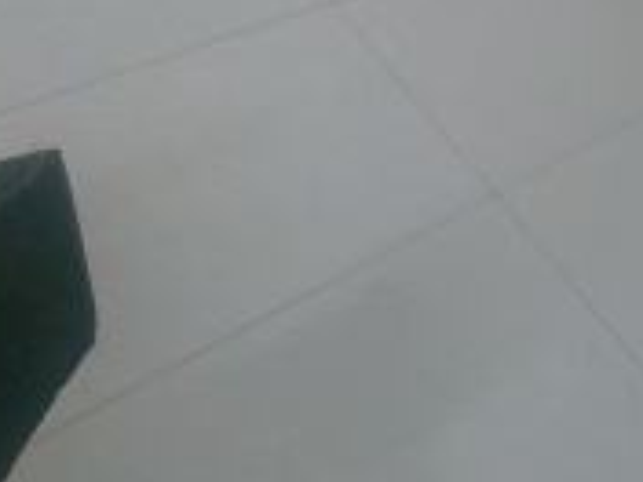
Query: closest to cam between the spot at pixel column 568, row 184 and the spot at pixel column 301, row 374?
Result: Should be the spot at pixel column 301, row 374.
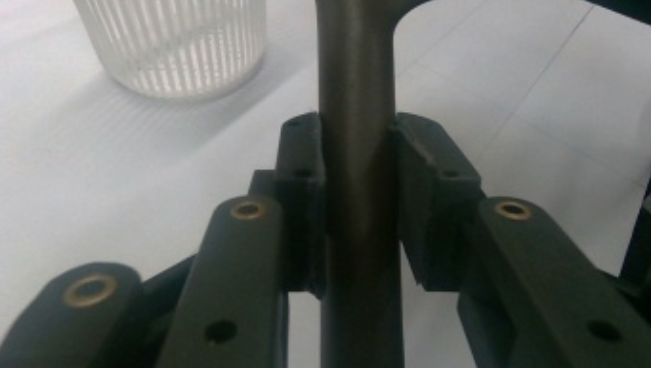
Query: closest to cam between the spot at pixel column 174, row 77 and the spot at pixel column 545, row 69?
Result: Should be the spot at pixel column 174, row 77.
